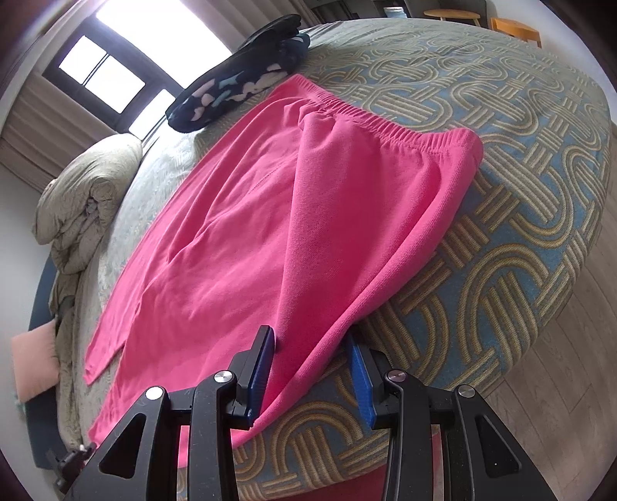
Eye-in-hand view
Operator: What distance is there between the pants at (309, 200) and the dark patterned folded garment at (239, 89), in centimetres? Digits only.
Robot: 34.8
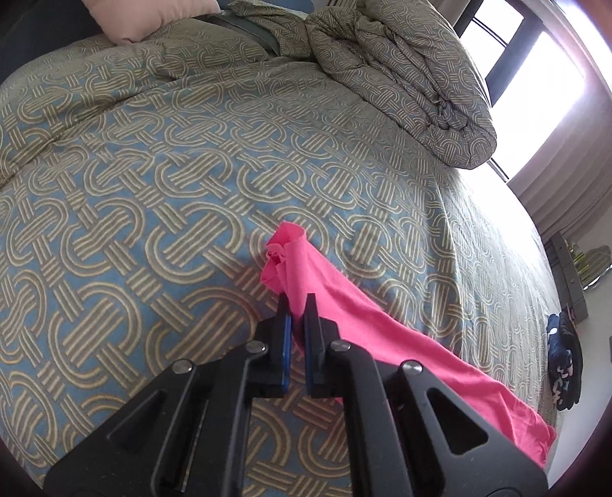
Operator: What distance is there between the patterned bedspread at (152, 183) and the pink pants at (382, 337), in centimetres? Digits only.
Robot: 23.8
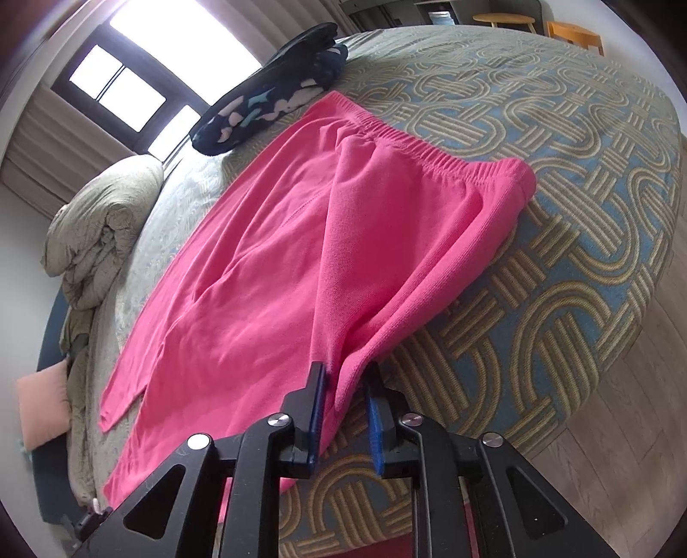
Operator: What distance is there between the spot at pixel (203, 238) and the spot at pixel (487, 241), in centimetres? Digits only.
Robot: 30.9
